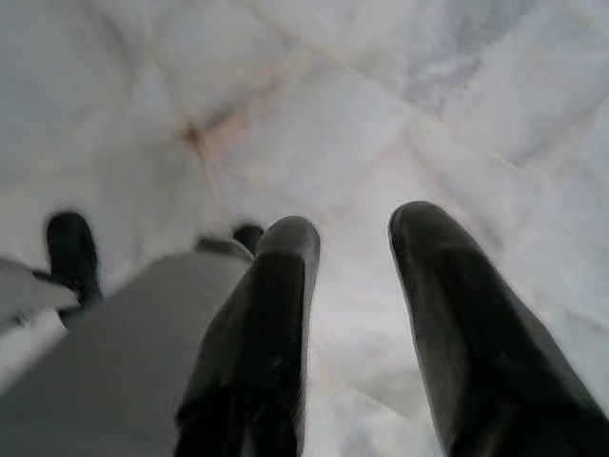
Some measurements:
range to pixel x=193, y=114 (mm): 611
camera-to-pixel x=143, y=235 distance (mm): 634
pixel x=529, y=14 depth (from camera) (mm): 603
sensor-to-pixel x=390, y=49 distance (mm): 605
